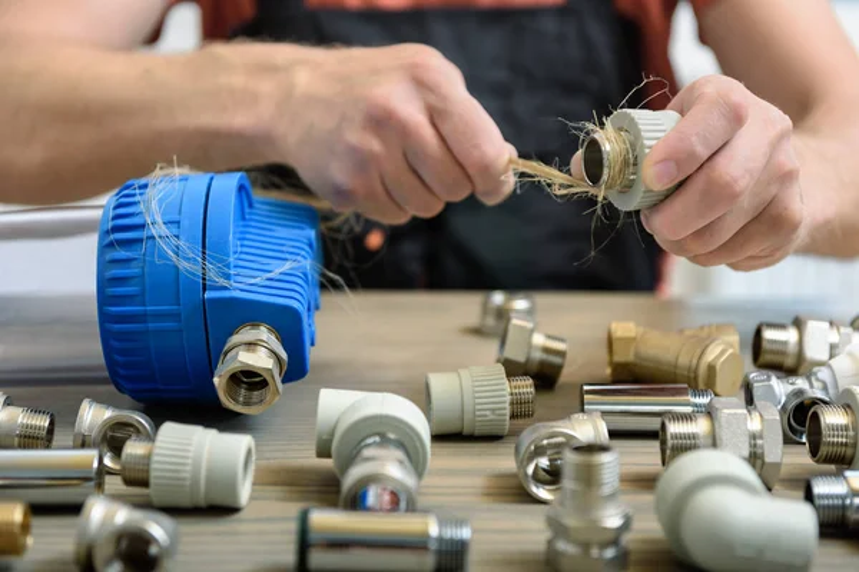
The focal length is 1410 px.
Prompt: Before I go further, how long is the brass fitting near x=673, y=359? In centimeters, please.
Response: 6.3 cm

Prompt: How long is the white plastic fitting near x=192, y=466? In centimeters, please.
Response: 4.8 cm

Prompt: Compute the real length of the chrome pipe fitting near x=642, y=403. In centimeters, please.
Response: 5.6 cm

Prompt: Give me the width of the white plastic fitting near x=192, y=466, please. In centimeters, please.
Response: 3.0 cm

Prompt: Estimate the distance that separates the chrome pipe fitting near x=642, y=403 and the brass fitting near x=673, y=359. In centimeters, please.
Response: 5.7 cm

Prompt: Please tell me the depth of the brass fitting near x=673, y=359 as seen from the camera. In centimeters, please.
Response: 65.8 cm

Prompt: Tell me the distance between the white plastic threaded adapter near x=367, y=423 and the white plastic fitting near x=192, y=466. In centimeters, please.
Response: 6.6 cm

